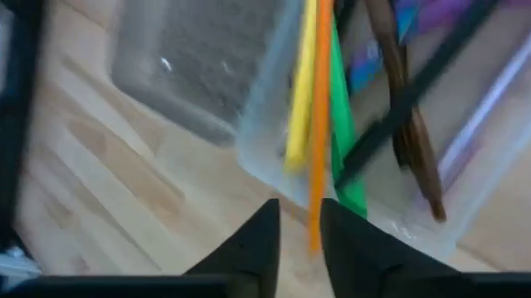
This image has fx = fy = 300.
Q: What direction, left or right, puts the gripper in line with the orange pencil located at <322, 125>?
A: Right
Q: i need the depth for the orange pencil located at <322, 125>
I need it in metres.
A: ~0.163 m
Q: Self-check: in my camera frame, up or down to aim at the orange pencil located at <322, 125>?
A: Up
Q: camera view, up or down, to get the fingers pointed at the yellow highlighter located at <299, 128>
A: Up
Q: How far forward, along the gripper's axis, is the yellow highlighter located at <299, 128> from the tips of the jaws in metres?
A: ~0.079 m
